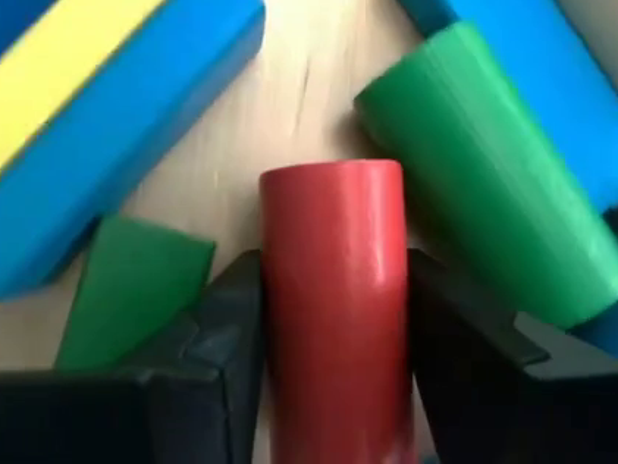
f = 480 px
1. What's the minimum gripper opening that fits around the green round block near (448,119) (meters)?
0.026 metres
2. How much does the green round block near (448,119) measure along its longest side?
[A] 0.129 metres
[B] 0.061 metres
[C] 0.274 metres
[B] 0.061 metres
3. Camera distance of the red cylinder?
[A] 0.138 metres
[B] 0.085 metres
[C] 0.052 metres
[B] 0.085 metres
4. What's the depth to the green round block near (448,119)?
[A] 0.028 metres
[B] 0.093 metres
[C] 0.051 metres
[B] 0.093 metres
